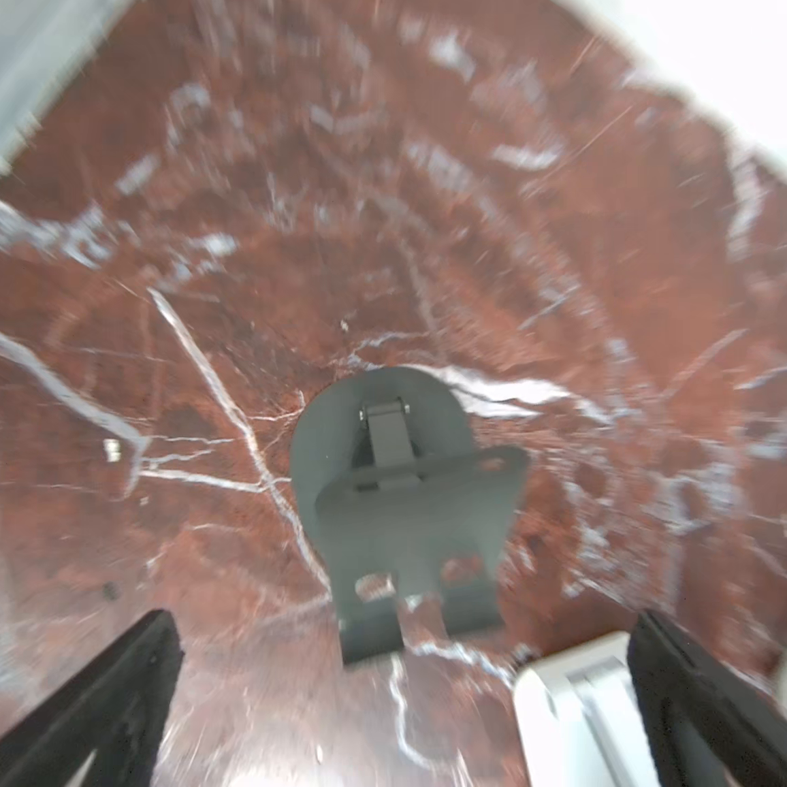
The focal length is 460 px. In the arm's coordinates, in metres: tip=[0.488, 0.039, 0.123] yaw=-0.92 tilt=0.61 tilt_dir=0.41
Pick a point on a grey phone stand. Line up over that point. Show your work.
Grey phone stand: at (404, 502)
Where the gripper would land: (375, 575)
Gap right in the image ≈ 0.005 m
Gap up in the image ≈ 0.024 m
Image right, in the arm's axes = (cos(yaw), sin(yaw)) = (cos(-0.92), sin(-0.92)) = (0.606, -0.796)
Image up, in the arm's axes = (-sin(yaw), cos(yaw)) = (0.796, 0.606)
Move = gap right × image right + gap up × image up = 0.005 × (0.606, -0.796) + 0.024 × (0.796, 0.606) = (0.022, 0.011) m
Goal = tip + move = (0.488, 0.039) + (0.022, 0.011) = (0.510, 0.050) m
Length of the move = √(0.022² + 0.011²) = 0.025 m
Lined up before moving (within 0.02 m)? 0.025 ≥ 0.02, so no
